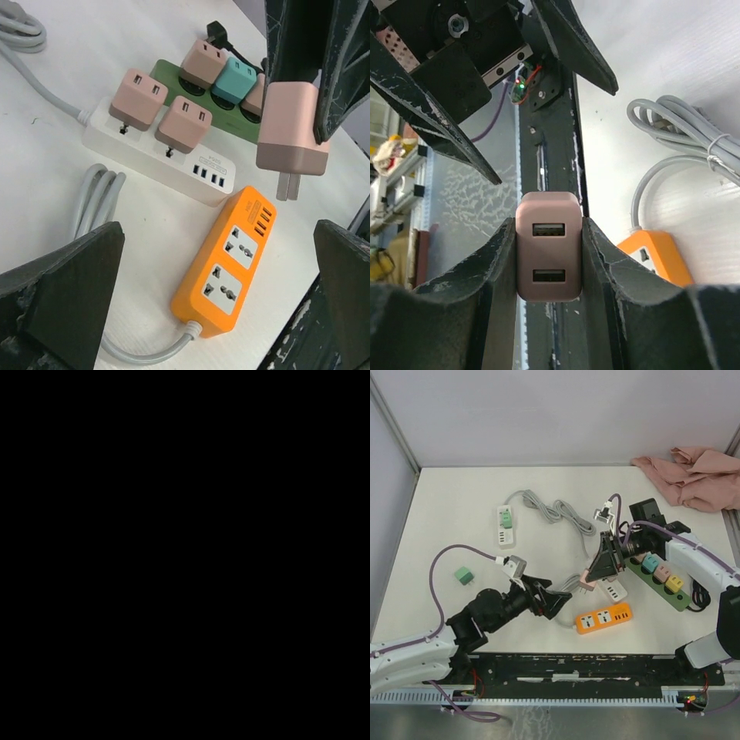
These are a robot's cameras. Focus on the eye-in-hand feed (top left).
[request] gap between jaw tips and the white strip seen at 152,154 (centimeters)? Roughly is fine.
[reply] Estimated at 19 centimeters.
